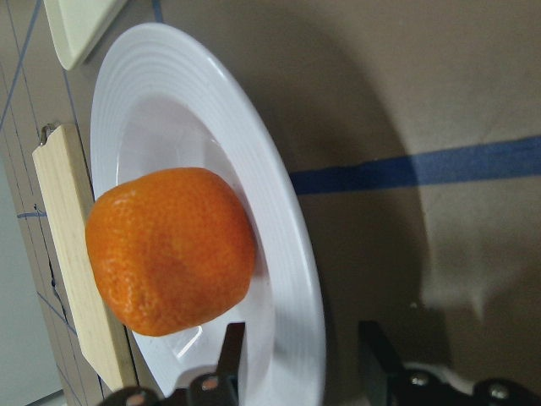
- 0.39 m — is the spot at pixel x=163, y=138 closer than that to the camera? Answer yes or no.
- yes
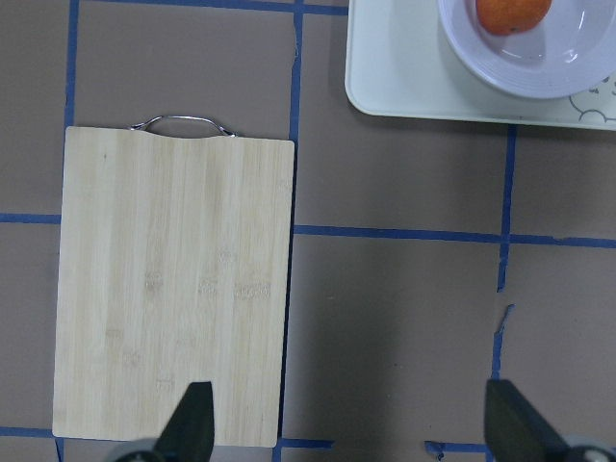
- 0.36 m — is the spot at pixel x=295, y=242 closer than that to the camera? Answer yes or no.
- no
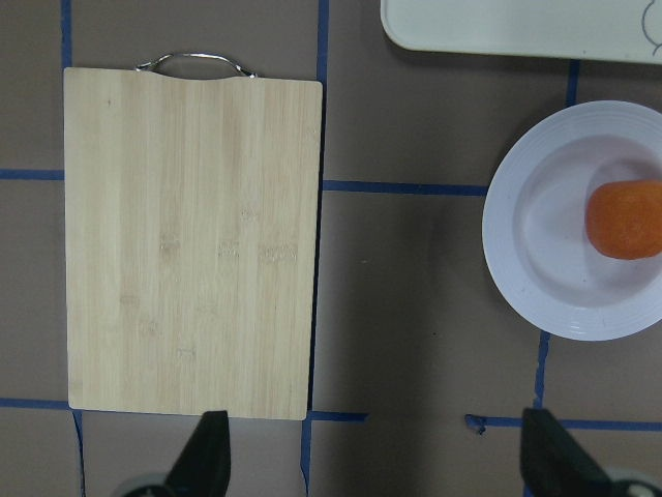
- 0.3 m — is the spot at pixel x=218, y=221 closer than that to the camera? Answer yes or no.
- no
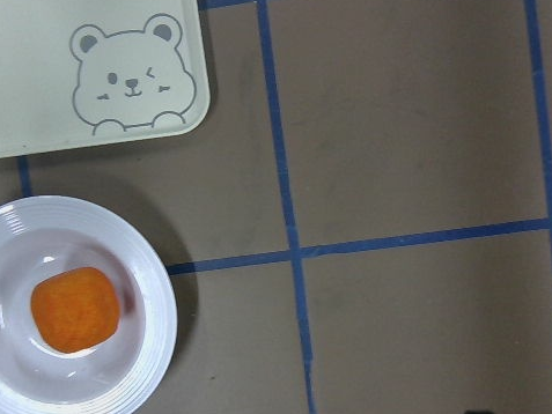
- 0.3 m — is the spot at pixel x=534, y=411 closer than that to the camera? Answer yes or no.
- no
